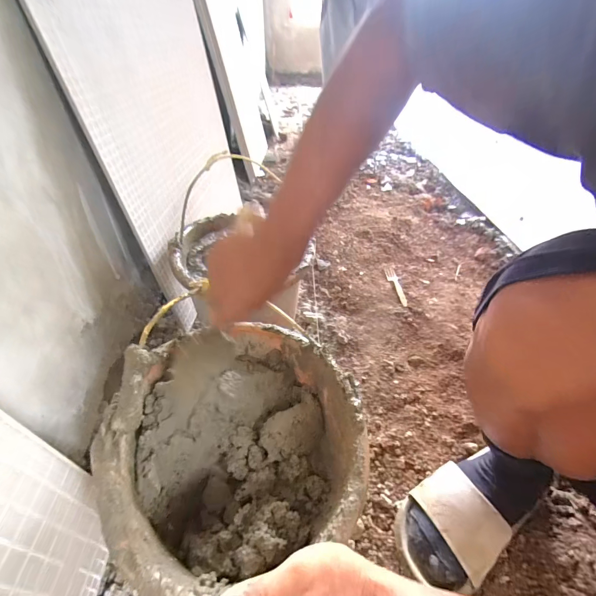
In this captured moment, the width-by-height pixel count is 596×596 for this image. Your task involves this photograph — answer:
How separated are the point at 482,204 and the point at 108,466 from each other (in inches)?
54.02

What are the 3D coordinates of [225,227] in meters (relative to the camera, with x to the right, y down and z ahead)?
(-0.153, -0.148, 0.682)

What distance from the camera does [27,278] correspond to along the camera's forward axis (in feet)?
1.193

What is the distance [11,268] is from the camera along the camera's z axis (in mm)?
342

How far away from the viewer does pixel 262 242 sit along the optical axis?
0.300 m

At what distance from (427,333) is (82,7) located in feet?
2.573

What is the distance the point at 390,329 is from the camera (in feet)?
2.417

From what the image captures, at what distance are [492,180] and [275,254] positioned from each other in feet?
3.374

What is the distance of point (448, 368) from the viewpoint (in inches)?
25.50

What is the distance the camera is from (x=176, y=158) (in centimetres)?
66.4

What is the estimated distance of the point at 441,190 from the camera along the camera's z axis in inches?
51.80

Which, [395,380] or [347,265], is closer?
[395,380]

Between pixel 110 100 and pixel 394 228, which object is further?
pixel 394 228

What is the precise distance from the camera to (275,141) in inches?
73.46

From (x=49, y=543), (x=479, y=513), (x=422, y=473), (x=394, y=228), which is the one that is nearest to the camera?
(x=49, y=543)

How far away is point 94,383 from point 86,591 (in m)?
0.241

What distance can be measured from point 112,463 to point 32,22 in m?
0.469

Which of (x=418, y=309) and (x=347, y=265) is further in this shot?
(x=347, y=265)

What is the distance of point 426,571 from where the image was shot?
0.390 m

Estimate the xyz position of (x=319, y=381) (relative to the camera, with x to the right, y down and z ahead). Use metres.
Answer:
(0.027, 0.105, 0.410)

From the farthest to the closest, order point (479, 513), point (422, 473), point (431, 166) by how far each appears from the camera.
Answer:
point (431, 166) > point (422, 473) > point (479, 513)

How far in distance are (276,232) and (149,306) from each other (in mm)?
462

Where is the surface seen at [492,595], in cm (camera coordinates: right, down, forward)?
(23.2, 35.6, 38.9)
